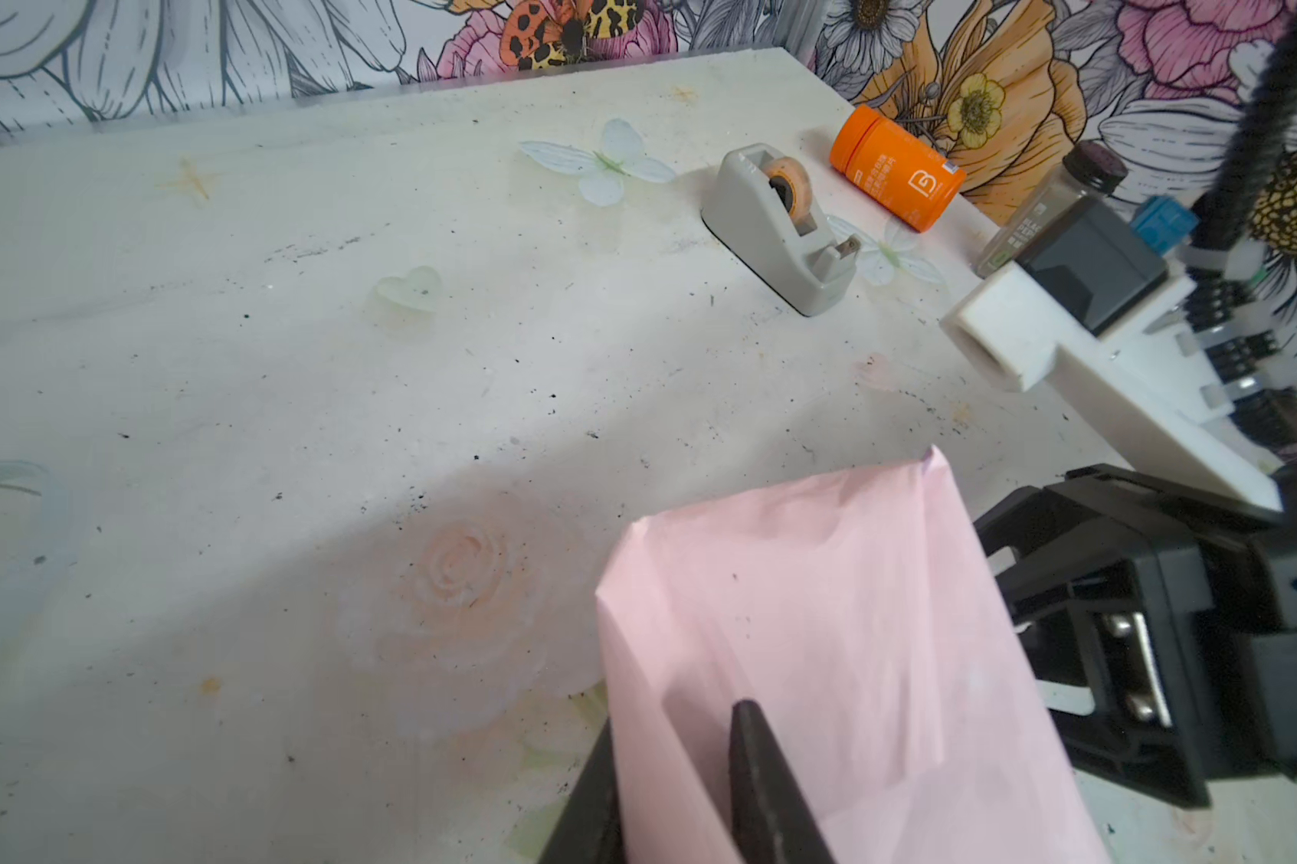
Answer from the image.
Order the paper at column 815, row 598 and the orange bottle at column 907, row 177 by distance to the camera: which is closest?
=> The paper sits closer.
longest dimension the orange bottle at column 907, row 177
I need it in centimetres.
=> About 11.0 centimetres.
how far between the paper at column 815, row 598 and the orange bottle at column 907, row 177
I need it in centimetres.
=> Around 43.9 centimetres.
